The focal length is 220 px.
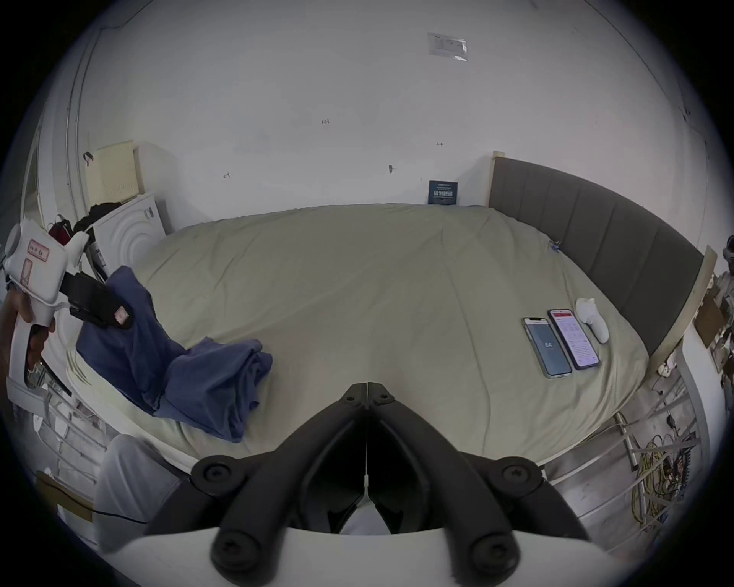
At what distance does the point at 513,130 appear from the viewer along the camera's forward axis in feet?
2.795

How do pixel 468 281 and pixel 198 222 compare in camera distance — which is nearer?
pixel 468 281

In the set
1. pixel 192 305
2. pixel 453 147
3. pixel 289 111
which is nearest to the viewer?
pixel 192 305

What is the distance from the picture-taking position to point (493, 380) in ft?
0.926

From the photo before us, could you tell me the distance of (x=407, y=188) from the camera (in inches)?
44.38

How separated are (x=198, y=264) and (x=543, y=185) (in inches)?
52.32

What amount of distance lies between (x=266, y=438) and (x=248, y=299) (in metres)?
0.314

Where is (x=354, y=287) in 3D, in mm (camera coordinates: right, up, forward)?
(-28, 14, 471)

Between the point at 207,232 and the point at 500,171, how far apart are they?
156.2 cm

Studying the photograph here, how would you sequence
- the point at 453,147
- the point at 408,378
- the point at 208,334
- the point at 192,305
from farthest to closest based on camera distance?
the point at 453,147 → the point at 192,305 → the point at 208,334 → the point at 408,378

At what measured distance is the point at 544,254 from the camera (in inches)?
21.72

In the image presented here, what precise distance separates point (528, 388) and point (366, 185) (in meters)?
1.170

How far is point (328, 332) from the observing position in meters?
0.374

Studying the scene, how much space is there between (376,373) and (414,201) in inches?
43.86

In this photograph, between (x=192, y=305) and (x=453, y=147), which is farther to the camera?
(x=453, y=147)

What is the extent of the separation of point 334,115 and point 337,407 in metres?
1.270

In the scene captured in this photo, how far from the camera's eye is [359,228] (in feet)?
2.503

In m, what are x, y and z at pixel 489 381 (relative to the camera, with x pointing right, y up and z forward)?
(0.188, -0.136, 0.282)

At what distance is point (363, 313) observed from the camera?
1.342ft

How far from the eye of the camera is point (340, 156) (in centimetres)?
101.7

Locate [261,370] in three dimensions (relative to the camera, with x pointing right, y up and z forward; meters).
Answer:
(-0.161, -0.118, 0.293)

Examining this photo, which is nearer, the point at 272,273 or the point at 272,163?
the point at 272,273

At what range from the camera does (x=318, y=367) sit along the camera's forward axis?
318mm
